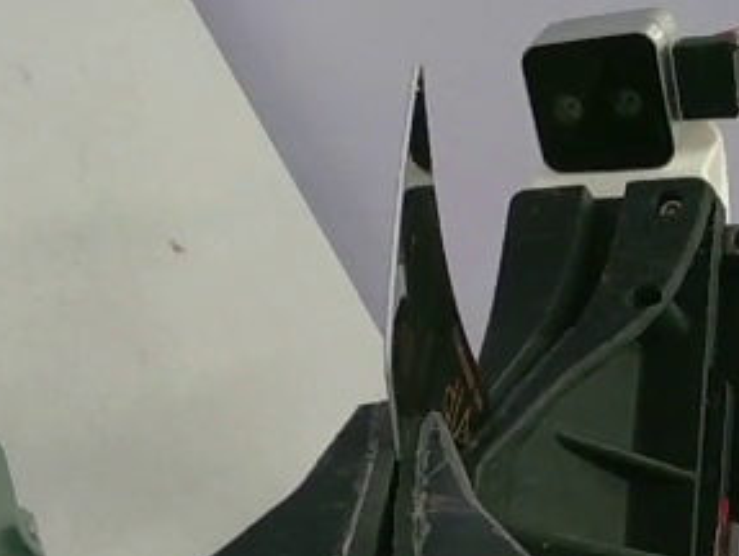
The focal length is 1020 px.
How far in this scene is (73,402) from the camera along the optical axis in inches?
21.45

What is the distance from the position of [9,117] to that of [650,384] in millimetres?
493

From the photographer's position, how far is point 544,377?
0.708 feet

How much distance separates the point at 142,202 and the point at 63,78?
97 millimetres

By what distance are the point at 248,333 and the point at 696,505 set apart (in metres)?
0.48

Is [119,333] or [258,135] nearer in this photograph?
[119,333]

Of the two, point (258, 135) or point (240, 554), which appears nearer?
point (240, 554)

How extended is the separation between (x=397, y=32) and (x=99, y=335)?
0.39 m

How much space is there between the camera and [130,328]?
60.8 cm

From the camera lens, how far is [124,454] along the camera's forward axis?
0.55 meters

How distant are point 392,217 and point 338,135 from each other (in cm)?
8.5

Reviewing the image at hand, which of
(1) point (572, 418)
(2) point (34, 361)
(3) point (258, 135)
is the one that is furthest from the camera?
(3) point (258, 135)

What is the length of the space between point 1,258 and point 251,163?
285 mm

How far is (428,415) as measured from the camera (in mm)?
147

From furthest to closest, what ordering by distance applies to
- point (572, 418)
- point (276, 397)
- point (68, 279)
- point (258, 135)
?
point (258, 135) → point (276, 397) → point (68, 279) → point (572, 418)

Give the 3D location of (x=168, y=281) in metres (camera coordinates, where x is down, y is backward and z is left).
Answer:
(0.003, -0.659, 0.128)

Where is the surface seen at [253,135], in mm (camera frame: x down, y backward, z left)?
(-116, -837, 93)

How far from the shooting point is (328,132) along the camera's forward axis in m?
0.88

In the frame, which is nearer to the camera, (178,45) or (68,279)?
(68,279)

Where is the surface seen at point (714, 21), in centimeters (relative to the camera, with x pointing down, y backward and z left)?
(-18.4, -72.0, -24.8)

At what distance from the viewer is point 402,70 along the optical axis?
83.8cm

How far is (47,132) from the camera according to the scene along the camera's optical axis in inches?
25.41

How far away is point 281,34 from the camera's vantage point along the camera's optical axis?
886 mm
